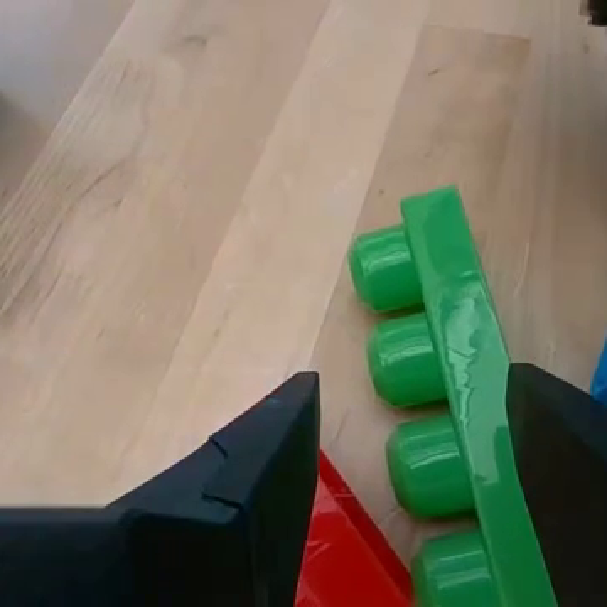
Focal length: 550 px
Input: How far apart are the jaw tips and the long green block near (x=457, y=413)? Report lengths in inches.
Output: 1.4 inches
